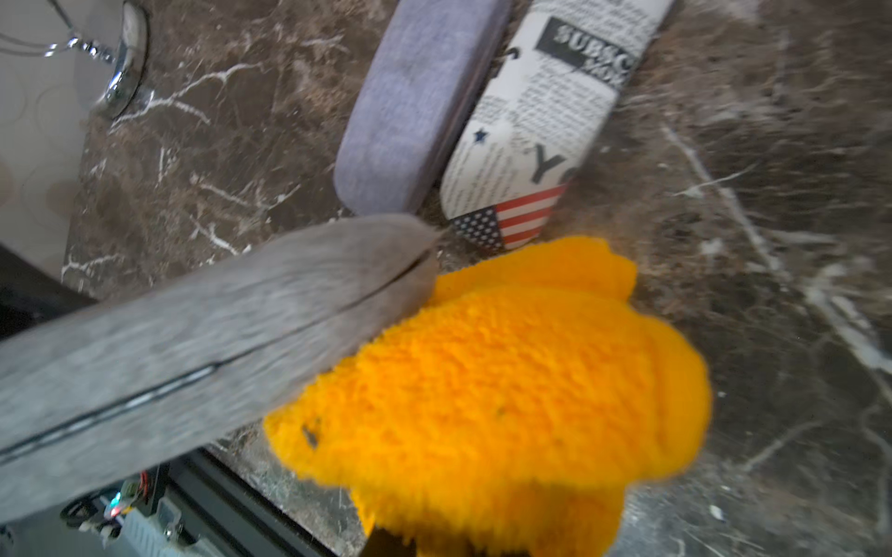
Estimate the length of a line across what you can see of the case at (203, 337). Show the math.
True span ≈ 3.1 cm
Edge pixels: (181, 277), (238, 428)
Span in the image = √((238 − 181)² + (428 − 277)²) = 161 px
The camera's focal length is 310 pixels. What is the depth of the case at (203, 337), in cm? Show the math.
Depth = focal length × true span / span in the image = 310 × 3.1 / 161 = 6.0 cm
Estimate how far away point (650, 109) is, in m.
0.16
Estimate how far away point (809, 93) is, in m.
0.14
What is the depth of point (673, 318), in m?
0.15
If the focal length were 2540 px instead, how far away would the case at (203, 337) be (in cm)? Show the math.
Depth = focal length × true span / span in the image = 2540 × 3.1 / 161 = 48.9 cm
